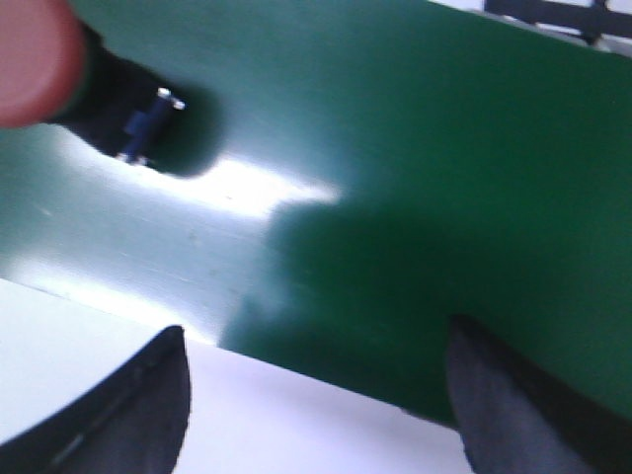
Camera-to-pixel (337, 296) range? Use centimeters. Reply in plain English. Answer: Its depth is about 18.6 cm.
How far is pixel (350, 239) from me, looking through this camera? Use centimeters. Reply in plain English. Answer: 18.6 cm, roughly.
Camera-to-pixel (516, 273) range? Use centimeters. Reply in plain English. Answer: Approximately 18.5 cm.
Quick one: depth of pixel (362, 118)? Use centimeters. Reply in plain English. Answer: Roughly 18.5 cm.
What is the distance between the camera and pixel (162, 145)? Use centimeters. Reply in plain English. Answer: Around 18.7 cm.
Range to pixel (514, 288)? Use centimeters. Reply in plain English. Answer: About 18.5 cm.
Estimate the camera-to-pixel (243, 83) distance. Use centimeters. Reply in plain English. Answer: That's 18.6 cm.
